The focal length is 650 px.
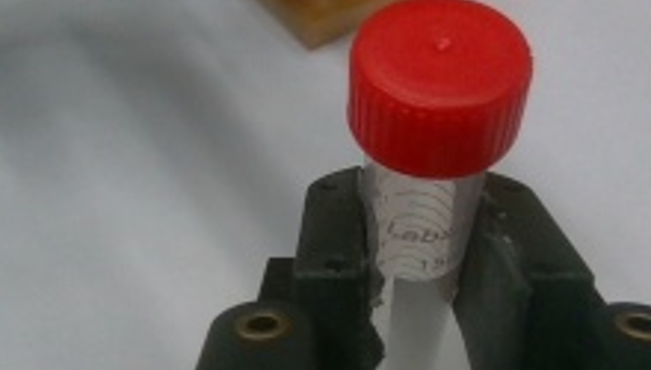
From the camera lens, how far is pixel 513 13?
32.7cm

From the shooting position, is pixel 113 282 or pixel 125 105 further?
pixel 125 105

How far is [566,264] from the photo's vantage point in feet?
0.238

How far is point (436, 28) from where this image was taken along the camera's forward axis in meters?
0.063

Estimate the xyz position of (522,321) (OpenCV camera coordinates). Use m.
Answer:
(0.022, 0.016, 0.072)

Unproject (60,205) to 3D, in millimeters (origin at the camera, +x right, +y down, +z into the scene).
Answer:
(-108, 9, 267)

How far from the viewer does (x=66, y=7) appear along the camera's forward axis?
1.157 feet

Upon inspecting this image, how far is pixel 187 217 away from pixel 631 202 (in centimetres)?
17.6

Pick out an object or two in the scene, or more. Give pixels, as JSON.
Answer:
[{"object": "tube", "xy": [415, 238]}]

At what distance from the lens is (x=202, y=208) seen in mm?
261

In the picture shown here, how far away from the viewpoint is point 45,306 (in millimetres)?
238

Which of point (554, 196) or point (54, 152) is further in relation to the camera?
point (54, 152)

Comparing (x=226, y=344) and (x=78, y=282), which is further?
(x=78, y=282)

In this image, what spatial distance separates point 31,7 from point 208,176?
167mm

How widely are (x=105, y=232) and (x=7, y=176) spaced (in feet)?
0.190

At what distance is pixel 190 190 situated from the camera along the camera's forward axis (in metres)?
0.267

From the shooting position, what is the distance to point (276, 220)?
0.837ft

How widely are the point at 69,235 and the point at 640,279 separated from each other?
21.7 cm
